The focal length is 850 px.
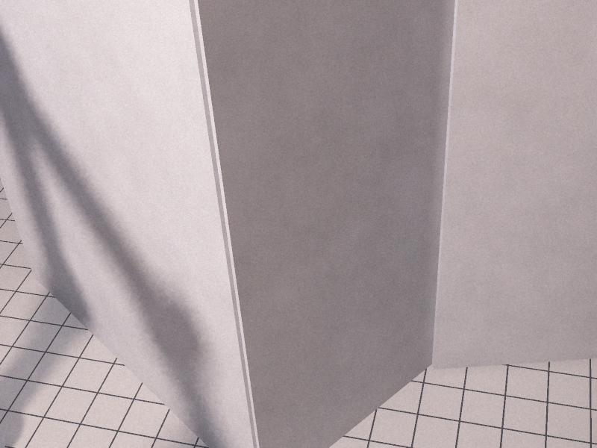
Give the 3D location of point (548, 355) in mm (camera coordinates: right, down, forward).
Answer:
(263, 138, 898)

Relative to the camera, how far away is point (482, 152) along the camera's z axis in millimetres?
731

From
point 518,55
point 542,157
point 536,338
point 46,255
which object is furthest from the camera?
point 46,255

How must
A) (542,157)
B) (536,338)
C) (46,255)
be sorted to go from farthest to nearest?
(46,255)
(536,338)
(542,157)

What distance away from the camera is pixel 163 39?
20.87 inches

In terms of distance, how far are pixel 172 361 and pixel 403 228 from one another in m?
0.254

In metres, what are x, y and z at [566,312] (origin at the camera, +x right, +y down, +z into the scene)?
(0.270, 0.089, 0.858)

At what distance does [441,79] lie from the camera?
68.8cm

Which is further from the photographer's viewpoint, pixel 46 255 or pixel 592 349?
pixel 46 255

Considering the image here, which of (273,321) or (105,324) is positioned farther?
(105,324)

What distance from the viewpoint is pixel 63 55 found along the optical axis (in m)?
0.661

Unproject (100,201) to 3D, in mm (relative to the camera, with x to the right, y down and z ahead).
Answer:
(-175, -20, 752)

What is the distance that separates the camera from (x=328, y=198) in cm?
65.6

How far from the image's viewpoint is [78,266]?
895 millimetres

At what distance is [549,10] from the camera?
651 mm

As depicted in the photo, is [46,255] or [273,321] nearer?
[273,321]

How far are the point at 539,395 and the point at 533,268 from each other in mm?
145

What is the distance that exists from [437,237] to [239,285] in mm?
246

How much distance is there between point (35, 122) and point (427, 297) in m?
0.408

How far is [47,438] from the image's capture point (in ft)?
2.841

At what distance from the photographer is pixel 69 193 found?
806mm

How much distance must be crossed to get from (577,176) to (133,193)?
384mm

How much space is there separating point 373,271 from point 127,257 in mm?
220
